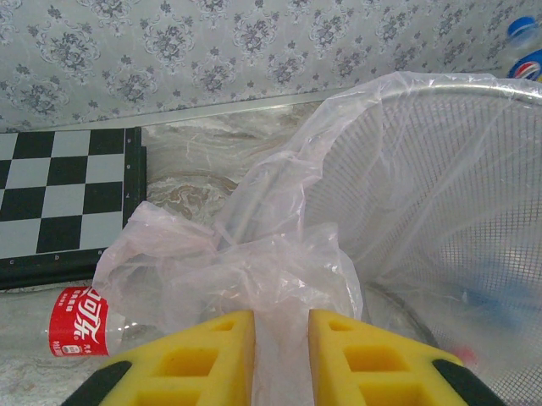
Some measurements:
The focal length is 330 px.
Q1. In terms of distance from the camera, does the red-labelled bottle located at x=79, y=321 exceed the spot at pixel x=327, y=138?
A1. yes

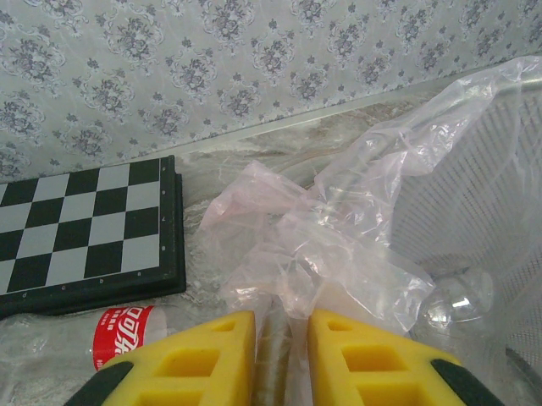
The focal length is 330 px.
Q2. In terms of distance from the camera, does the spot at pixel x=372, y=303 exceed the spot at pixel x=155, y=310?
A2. no

